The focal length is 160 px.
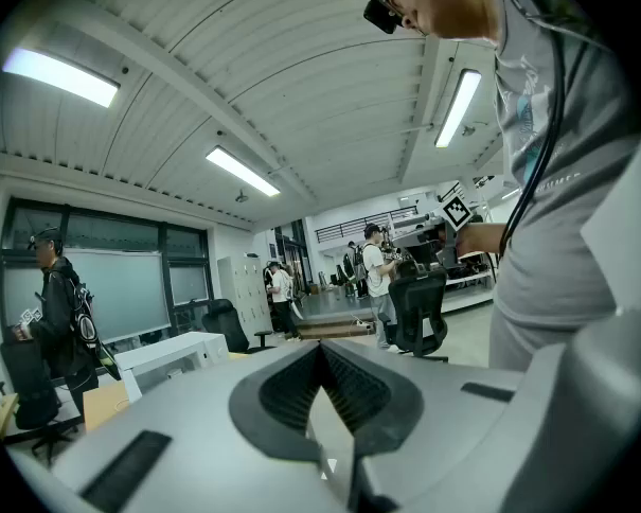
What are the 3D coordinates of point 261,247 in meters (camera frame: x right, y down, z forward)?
(-1.743, -0.270, 4.514)

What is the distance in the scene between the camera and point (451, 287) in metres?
2.743

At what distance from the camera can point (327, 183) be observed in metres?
3.105

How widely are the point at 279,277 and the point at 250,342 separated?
1.478 meters

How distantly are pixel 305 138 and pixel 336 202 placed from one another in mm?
1823

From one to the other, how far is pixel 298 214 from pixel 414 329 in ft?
11.086

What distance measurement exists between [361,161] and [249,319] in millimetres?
3692

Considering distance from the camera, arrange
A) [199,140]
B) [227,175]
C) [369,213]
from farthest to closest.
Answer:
[369,213]
[227,175]
[199,140]

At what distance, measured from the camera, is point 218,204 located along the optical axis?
2.840 metres

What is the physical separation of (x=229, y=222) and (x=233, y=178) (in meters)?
1.429

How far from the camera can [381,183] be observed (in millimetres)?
3214

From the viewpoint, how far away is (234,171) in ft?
5.327

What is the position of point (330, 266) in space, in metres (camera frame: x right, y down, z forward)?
(0.313, 0.331, 5.183)

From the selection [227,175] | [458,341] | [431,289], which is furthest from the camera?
[227,175]

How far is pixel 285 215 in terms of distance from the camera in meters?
3.906

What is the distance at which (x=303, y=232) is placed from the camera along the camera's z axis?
509.6 cm

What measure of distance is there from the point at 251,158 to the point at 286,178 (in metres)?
0.611

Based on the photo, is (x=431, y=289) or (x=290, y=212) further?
(x=290, y=212)

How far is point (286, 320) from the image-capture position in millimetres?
2974

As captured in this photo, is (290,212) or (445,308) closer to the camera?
(445,308)

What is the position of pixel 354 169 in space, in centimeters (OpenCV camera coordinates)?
(62.7, -162.9, 272.3)

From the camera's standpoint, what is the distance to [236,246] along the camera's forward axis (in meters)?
3.624
